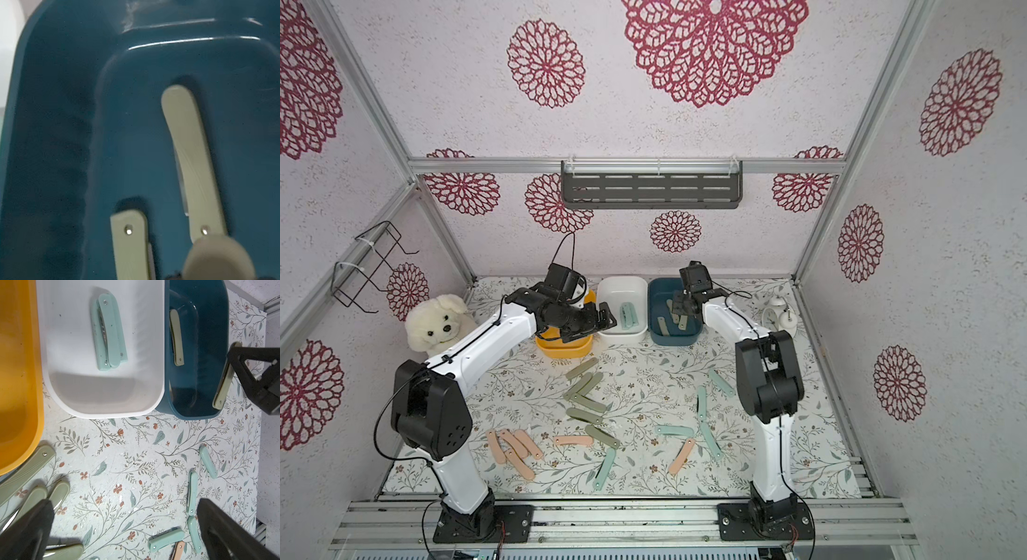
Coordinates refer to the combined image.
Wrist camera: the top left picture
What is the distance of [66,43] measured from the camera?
0.21m

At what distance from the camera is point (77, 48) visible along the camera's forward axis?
21.3 cm

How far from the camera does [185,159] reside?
20.3 cm

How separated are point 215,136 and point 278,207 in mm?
58

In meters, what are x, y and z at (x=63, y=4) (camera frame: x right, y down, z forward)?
(-0.041, -0.072, 0.191)

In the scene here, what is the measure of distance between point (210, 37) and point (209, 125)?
57 millimetres

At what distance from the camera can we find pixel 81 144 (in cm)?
22.4

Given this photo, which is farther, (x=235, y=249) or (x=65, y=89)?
(x=65, y=89)

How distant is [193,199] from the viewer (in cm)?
19.6

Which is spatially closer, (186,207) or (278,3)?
(278,3)

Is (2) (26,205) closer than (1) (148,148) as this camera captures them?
Yes

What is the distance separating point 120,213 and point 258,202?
8.7cm

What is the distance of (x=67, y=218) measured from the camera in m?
0.21

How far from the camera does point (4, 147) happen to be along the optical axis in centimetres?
17.9

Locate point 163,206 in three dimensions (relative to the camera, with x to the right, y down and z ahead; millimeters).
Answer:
(17, 39, 207)

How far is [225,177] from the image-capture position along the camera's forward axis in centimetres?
19.8

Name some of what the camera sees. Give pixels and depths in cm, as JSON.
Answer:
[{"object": "blue box", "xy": [45, 143], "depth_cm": 19.9}]

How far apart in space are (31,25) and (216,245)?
0.15 metres
